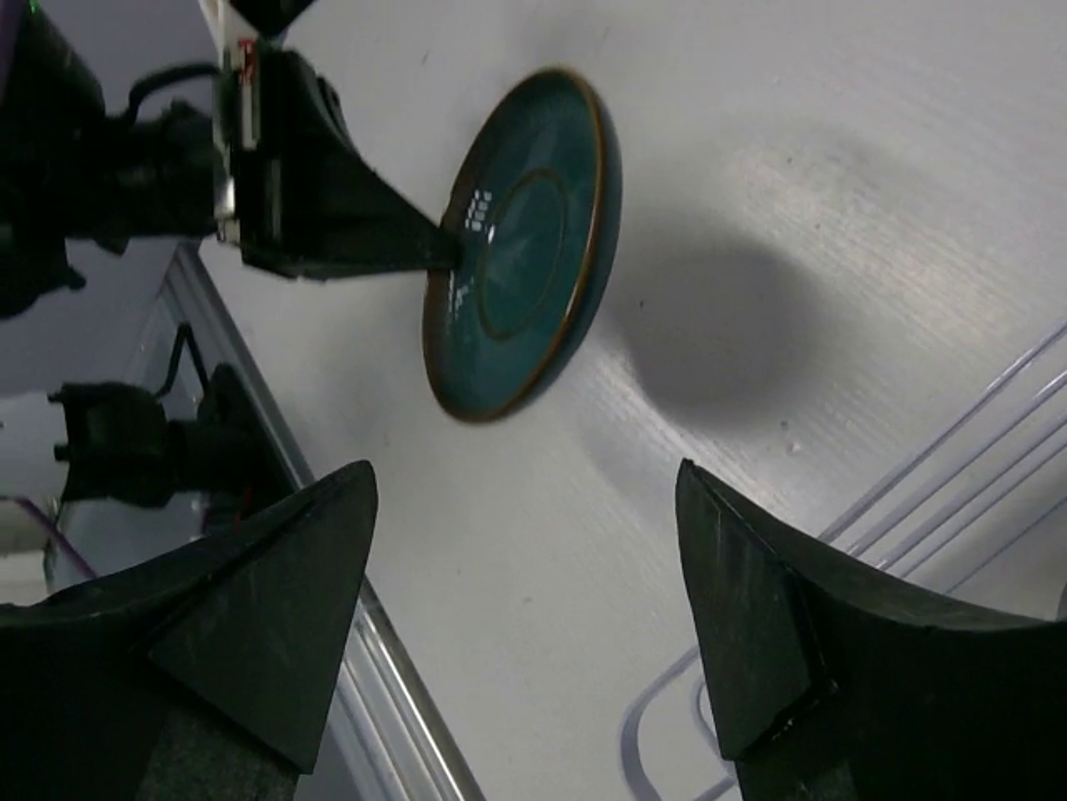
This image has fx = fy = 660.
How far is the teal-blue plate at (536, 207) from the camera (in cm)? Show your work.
Physical span ≈ 13.0 cm
Edges: (482, 421), (569, 71)
Span in the image = √((569 - 482)² + (421 - 71)²) = 361 px
Distance = focal length · physical span / span in the image = 660 · 13.0 / 361 = 23.8 cm
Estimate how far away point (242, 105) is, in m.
0.281
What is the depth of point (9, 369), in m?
0.722
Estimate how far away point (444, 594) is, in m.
0.420
